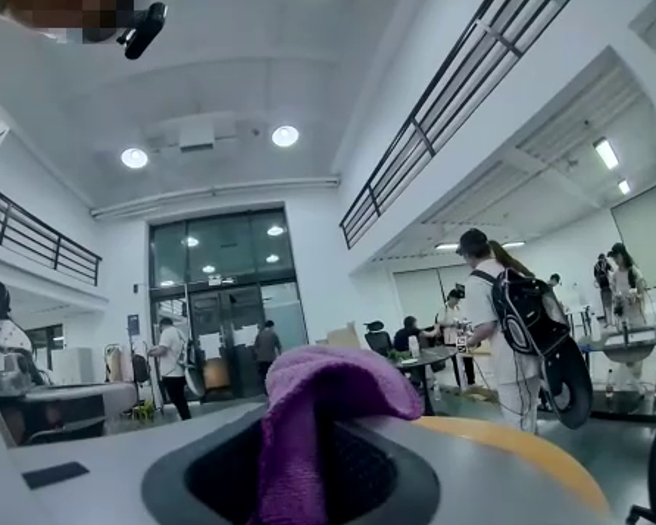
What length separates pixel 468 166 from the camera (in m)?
2.095

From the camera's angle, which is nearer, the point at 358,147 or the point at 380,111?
the point at 380,111

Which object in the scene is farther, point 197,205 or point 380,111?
point 197,205

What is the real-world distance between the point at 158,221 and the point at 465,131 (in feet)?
19.533

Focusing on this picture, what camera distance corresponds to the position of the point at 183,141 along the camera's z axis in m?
3.307

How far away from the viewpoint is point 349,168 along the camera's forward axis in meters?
4.875

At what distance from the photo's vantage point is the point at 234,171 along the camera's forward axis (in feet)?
15.376

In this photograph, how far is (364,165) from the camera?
4.291 metres

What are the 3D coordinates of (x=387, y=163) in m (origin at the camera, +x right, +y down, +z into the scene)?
(0.999, -1.639, 3.598)

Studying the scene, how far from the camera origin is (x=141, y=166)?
3.647 metres

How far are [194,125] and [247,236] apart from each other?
2.607 metres

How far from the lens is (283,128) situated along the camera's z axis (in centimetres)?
397.9

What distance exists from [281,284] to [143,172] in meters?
4.017

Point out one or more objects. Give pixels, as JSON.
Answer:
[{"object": "cloth", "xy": [311, 422]}]

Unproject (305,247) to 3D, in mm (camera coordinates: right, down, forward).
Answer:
(-513, -339, 5030)

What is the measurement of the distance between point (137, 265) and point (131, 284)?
17.79 inches

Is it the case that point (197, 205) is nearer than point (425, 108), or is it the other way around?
point (425, 108)

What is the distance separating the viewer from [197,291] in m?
4.296
